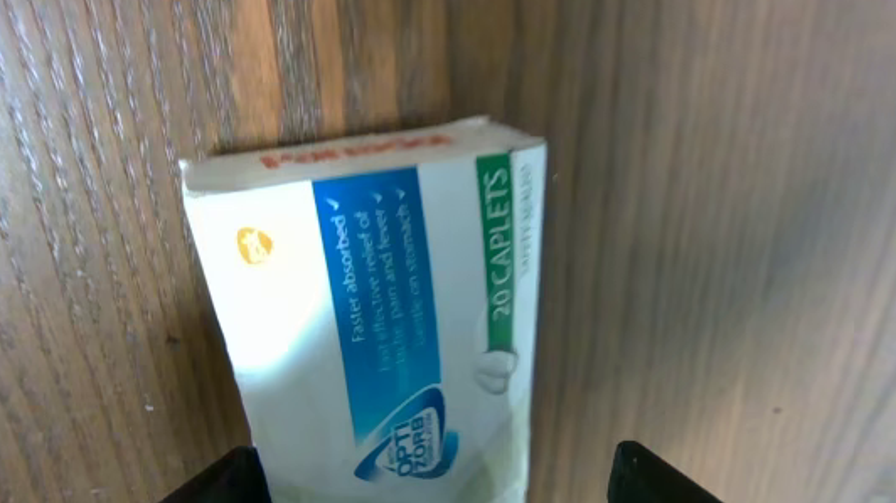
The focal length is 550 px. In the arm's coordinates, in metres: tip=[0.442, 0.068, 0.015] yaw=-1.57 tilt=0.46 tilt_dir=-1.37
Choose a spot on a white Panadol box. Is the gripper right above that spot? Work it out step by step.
White Panadol box: pixel (416, 471)
Spot straight below the gripper: (421, 471)
Gap right in the image ≈ -0.002 m
Gap up in the image ≈ 0.003 m
Image right, in the arm's axes = (cos(yaw), sin(yaw)) = (cos(-1.57), sin(-1.57)) = (0.001, -1.000)
Image up, in the arm's axes = (-sin(yaw), cos(yaw)) = (1.000, 0.001)
Move = gap right × image right + gap up × image up = -0.002 × (0.001, -1.000) + 0.003 × (1.000, 0.001) = (0.003, 0.002) m
Goal = tip + move = (0.442, 0.068) + (0.003, 0.002) = (0.445, 0.070) m
Distance to move = √(0.003² + 0.002²) = 0.004 m
Lined up (within 0.02 m)? 0.004 < 0.02, so yes
